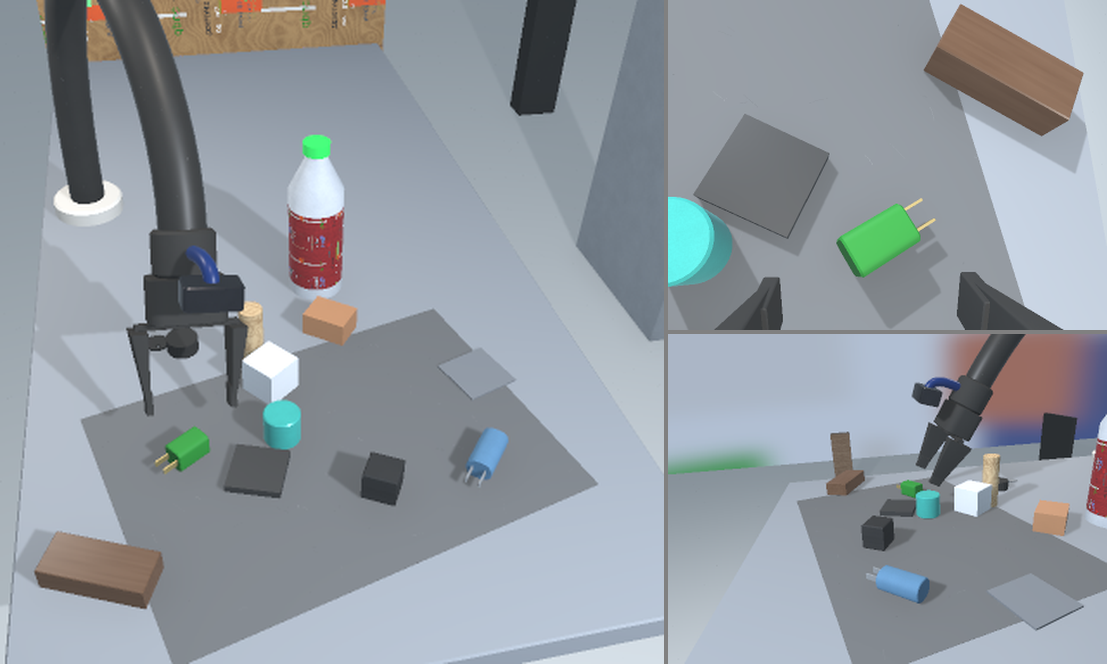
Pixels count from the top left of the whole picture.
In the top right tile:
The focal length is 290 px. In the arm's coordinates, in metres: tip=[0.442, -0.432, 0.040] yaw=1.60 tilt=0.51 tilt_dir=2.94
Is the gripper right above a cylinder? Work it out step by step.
Cylinder: at (673, 244)
Where the gripper would land: (855, 291)
Gap right in the picture ≈ -0.079 m
Gap up in the picture ≈ 0.023 m
Picture right, in the arm's axes = (cos(yaw), sin(yaw)) = (cos(1.60), sin(1.60)) = (-0.029, 1.000)
Picture up, in the arm's axes = (-sin(yaw), cos(yaw)) = (-1.000, -0.029)
Move = gap right · picture right + gap up · picture up = -0.079 · (-0.029, 1.000) + 0.023 · (-1.000, -0.029) = (-0.021, -0.080) m
Goal = tip + move = (0.442, -0.432) + (-0.021, -0.080) = (0.421, -0.512) m
Distance to move = √((-0.021)² + (-0.080)²) = 0.083 m
Lined up (within 0.02 m)? 0.083 ≥ 0.02, so no
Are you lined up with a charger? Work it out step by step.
Charger: at (880, 239)
Where the gripper would land: (855, 291)
Gap right in the picture ≈ 0.009 m
Gap up in the picture ≈ 0.025 m
Picture right, in the arm's axes = (cos(yaw), sin(yaw)) = (cos(1.60), sin(1.60)) = (-0.029, 1.000)
Picture up, in the arm's axes = (-sin(yaw), cos(yaw)) = (-1.000, -0.029)
Move = gap right · picture right + gap up · picture up = 0.009 · (-0.029, 1.000) + 0.025 · (-1.000, -0.029) = (-0.025, 0.008) m
Goal = tip + move = (0.442, -0.432) + (-0.025, 0.008) = (0.417, -0.424) m
Distance to move = √((-0.025)² + 0.008²) = 0.026 m
Lined up (within 0.02 m)? 0.026 ≥ 0.02, so no
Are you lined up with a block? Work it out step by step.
Block: at (1005, 72)
Where the gripper would land: (855, 291)
Gap right in the picture ≈ 0.094 m
Gap up in the picture ≈ 0.127 m
Picture right, in the arm's axes = (cos(yaw), sin(yaw)) = (cos(1.60), sin(1.60)) = (-0.029, 1.000)
Picture up, in the arm's axes = (-sin(yaw), cos(yaw)) = (-1.000, -0.029)
Move = gap right · picture right + gap up · picture up = 0.094 · (-0.029, 1.000) + 0.127 · (-1.000, -0.029) = (-0.130, 0.090) m
Goal = tip + move = (0.442, -0.432) + (-0.130, 0.090) = (0.312, -0.342) m
Distance to move = √((-0.130)² + 0.090²) = 0.158 m
Lined up (within 0.02 m)? 0.158 ≥ 0.02, so no
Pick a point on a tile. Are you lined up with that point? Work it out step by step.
Tile: at (762, 176)
Where the gripper would land: (855, 291)
Gap right in the picture ≈ -0.050 m
Gap up in the picture ≈ 0.061 m
Picture right, in the arm's axes = (cos(yaw), sin(yaw)) = (cos(1.60), sin(1.60)) = (-0.029, 1.000)
Picture up, in the arm's axes = (-sin(yaw), cos(yaw)) = (-1.000, -0.029)
Move = gap right · picture right + gap up · picture up = -0.050 · (-0.029, 1.000) + 0.061 · (-1.000, -0.029) = (-0.060, -0.052) m
Goal = tip + move = (0.442, -0.432) + (-0.060, -0.052) = (0.382, -0.484) m
Distance to move = √((-0.060)² + (-0.052)²) = 0.079 m
Lined up (within 0.02 m)? 0.079 ≥ 0.02, so no
